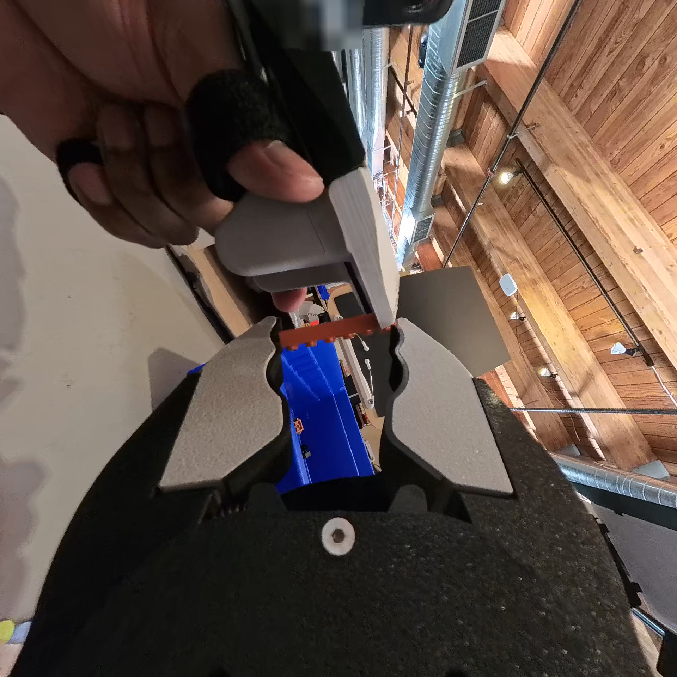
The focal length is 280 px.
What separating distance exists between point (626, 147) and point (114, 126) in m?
3.31

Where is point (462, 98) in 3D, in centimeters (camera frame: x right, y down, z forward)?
(153.0, -297.4, 351.6)

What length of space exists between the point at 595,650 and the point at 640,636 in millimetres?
6922

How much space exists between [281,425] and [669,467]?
4340 millimetres

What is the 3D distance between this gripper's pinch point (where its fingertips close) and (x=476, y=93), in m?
4.66

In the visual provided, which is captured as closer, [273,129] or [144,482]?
[144,482]

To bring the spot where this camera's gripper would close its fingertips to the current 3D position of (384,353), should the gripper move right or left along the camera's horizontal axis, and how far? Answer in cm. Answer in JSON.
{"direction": "right", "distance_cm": 10.4}

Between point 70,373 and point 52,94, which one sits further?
point 70,373

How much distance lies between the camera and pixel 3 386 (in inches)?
5.44

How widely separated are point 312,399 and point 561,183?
298.1 cm

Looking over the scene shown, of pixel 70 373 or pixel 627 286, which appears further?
pixel 627 286

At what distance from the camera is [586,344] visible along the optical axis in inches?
123.43

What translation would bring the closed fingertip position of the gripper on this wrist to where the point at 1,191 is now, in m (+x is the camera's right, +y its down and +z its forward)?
(-0.204, -0.080, 0.028)

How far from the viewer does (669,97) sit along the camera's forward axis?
1814 mm

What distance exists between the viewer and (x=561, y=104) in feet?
8.06

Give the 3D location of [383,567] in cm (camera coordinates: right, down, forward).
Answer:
(0.7, 3.7, 4.6)

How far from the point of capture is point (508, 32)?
2700 mm

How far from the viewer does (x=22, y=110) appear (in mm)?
103

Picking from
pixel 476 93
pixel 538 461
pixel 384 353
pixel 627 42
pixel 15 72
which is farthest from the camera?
pixel 476 93

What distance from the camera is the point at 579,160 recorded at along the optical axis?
2.32 metres

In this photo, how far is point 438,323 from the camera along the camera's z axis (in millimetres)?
692

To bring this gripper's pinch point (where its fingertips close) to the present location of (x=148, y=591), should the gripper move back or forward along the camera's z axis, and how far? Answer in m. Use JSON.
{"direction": "back", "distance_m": 0.101}

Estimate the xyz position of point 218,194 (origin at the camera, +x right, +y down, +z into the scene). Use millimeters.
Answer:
(-43, -51, 101)

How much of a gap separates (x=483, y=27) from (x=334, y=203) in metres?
3.28

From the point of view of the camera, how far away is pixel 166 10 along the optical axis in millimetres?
81

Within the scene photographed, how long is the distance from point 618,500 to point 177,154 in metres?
0.77

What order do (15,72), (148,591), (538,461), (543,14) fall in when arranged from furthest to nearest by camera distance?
(543,14), (15,72), (538,461), (148,591)
